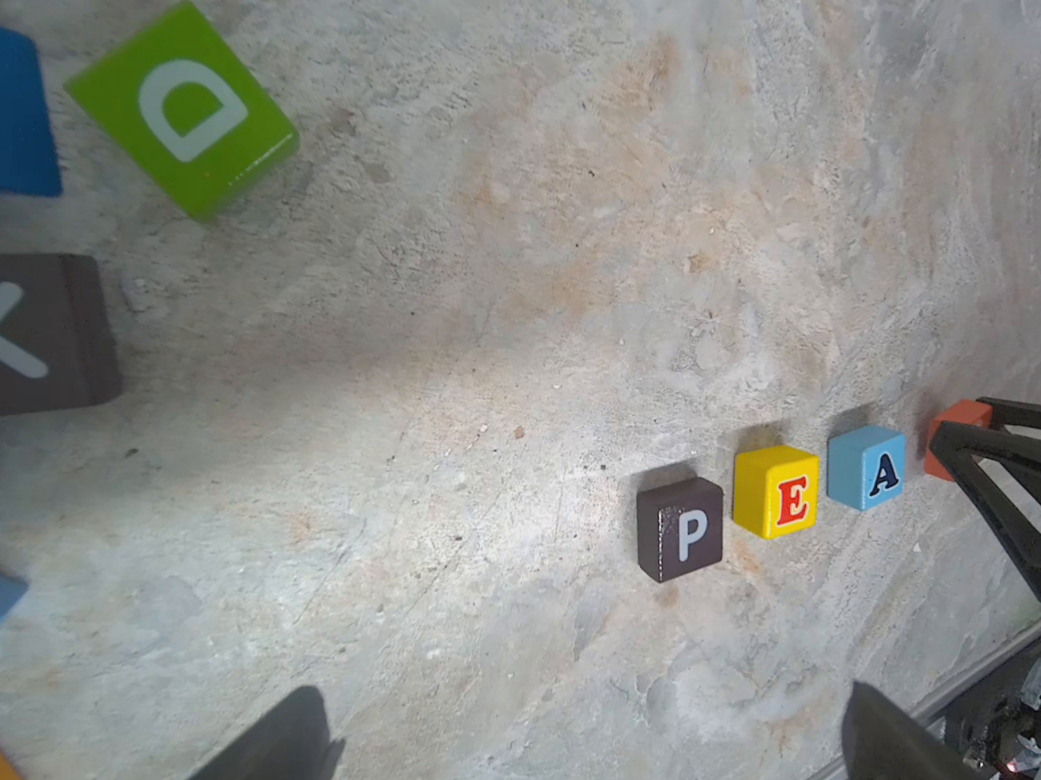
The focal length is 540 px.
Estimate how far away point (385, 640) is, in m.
0.17
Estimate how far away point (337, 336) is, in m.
0.14
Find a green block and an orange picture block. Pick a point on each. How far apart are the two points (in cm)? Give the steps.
Green block: at (171, 92), depth: about 10.9 cm
Orange picture block: at (965, 411), depth: about 27.4 cm
Offset in the image plane: about 28.5 cm
Depth offset = 27.4 - 10.9 = 16.5 cm
Total distance = sqrt(offset in the image plane^2 + depth offset^2) = sqrt(28.5^2 + 16.5^2) = 32.9 cm
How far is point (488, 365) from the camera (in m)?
0.17
